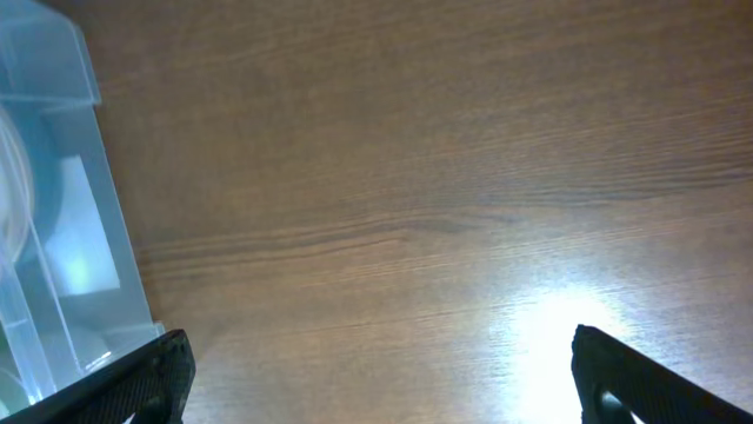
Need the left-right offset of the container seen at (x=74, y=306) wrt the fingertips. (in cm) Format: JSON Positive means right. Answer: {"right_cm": -28.6}
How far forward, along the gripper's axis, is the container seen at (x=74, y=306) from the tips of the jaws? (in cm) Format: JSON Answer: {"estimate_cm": 21.6}
